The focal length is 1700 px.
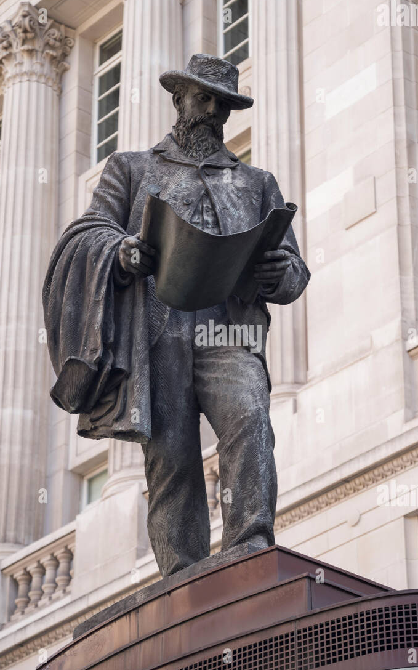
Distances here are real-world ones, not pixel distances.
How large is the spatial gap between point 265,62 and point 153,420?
16.7 m

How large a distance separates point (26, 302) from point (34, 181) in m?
2.46

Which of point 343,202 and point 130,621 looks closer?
point 130,621

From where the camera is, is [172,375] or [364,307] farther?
[364,307]

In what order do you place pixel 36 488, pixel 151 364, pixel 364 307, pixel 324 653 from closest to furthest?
pixel 324 653 < pixel 151 364 < pixel 364 307 < pixel 36 488

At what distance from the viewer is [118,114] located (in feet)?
100

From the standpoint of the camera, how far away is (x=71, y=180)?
3072 centimetres

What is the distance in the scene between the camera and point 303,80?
24.9 meters

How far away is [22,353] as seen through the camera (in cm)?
2922

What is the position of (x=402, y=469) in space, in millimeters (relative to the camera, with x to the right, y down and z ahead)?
(2270, 1580, 19904)

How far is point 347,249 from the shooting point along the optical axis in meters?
22.3

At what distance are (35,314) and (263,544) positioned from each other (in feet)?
69.4

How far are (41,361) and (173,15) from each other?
635 cm

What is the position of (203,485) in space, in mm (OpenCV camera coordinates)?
(-31, 847, 9542)

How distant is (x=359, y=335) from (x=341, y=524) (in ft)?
8.66

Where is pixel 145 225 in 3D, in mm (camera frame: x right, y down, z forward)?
(-334, -576, 8977)

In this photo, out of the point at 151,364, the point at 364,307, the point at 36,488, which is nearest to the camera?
the point at 151,364

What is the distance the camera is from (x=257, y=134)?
24987mm

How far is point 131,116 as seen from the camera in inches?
1102

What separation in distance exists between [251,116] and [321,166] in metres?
3.06

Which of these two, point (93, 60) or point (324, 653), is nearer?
point (324, 653)

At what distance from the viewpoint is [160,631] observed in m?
8.37

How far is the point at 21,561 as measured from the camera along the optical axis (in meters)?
26.9
